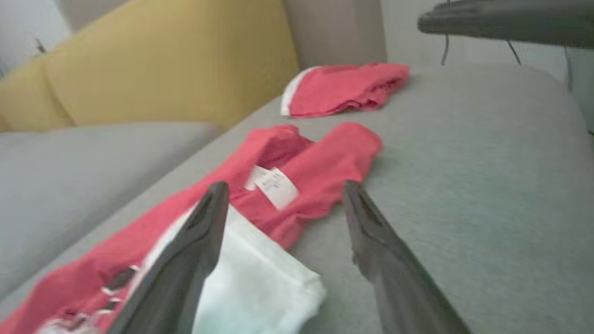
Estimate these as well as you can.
- How far do you reckon the surface at (350, 93) is from the surface at (439, 103)? Give it in inches.
= 4.6
- Is the camera more than 7.5in away from the surface at (363, 216)? Yes or no?
= No
- Distance, the surface at (363, 216) to the surface at (330, 76)? Give it in inches.
= 15.8
